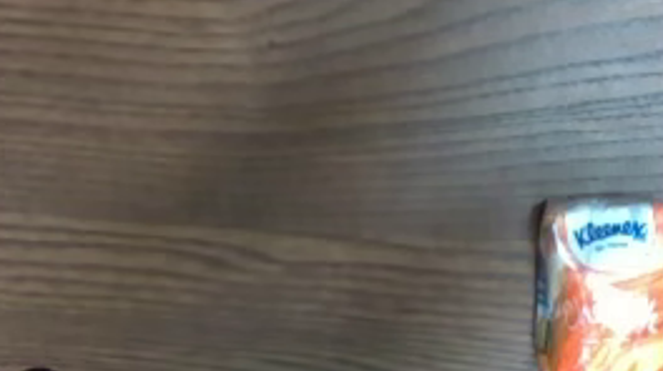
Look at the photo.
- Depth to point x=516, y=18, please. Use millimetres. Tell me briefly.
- The distance from the camera to point x=516, y=18 is 335 mm.
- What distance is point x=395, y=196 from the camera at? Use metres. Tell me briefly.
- The camera sees point x=395, y=196 at a depth of 0.35 m.
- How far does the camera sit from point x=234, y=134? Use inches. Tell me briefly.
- From where the picture was taken, point x=234, y=134 is about 14 in away.
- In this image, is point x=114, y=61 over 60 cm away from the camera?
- No
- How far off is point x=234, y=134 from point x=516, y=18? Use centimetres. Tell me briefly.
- Point x=516, y=18 and point x=234, y=134 sit about 13 cm from each other.
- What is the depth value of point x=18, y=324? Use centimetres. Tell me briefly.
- The estimated depth of point x=18, y=324 from the camera is 39 cm.
